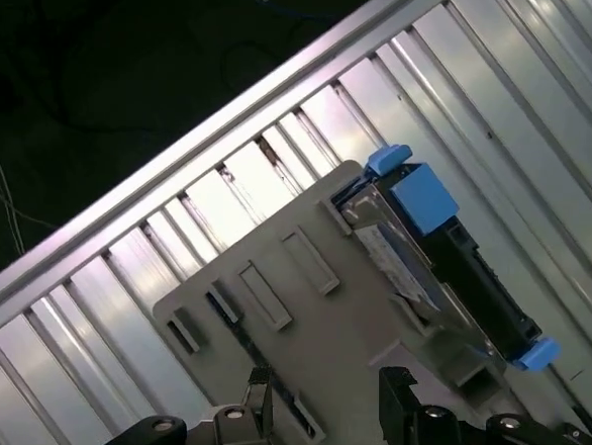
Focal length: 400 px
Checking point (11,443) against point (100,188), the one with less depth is point (11,443).
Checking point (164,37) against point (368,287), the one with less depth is point (368,287).
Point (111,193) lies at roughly 13.2 in from the camera.
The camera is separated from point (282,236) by 12.4 in.
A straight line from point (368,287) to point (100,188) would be 41.8 in long.
